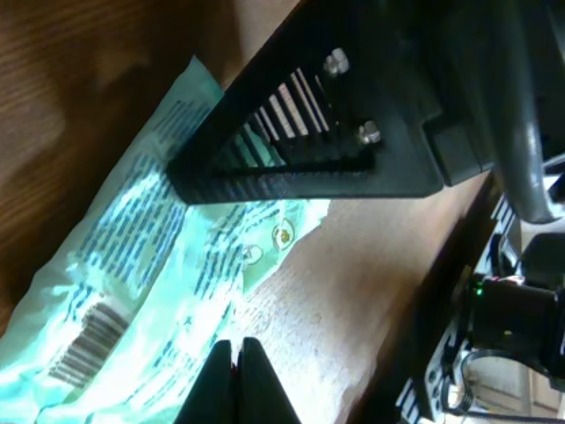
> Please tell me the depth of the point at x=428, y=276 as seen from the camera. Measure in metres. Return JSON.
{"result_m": 0.401}
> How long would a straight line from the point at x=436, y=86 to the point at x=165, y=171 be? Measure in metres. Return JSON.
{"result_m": 0.085}
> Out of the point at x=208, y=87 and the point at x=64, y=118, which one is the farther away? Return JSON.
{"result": "point at x=208, y=87"}
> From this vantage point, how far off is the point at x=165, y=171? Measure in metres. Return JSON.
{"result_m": 0.144}
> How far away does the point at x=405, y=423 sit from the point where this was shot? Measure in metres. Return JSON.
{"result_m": 0.332}
